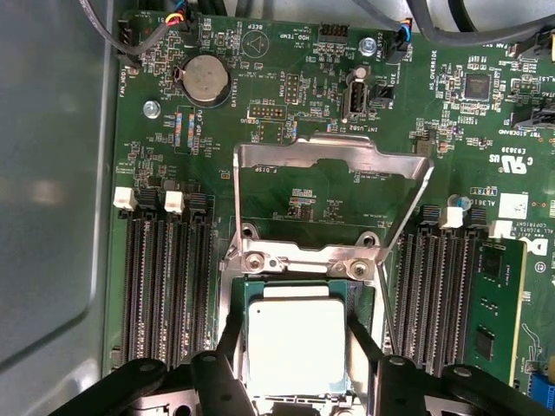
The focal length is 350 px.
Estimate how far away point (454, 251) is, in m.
0.155
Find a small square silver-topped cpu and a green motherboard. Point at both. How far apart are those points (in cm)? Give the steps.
Small square silver-topped cpu: at (296, 335), depth ≈ 15.0 cm
Green motherboard: at (444, 104), depth ≈ 15.7 cm
Gap in the image plane ≈ 12.4 cm
Depth gap = 15.7 − 15.0 = 0.7 cm
Distance = √(gap in the image plane² + depth gap²) = √(12.4² + 0.7²) = 12.4 cm
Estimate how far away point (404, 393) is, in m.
0.085
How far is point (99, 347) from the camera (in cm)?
15.7
